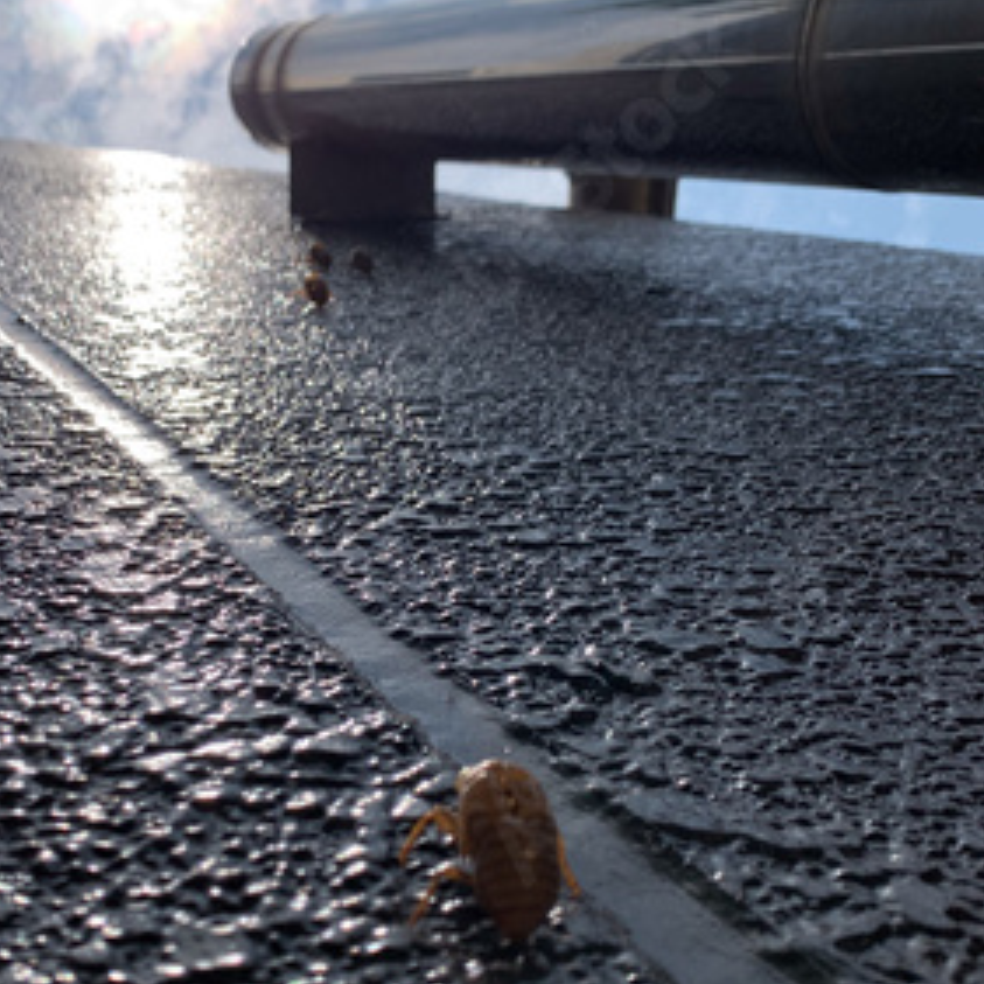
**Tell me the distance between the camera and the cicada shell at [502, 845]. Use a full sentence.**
As far as I can tell, the cicada shell at [502, 845] is 0.262 m from the camera.

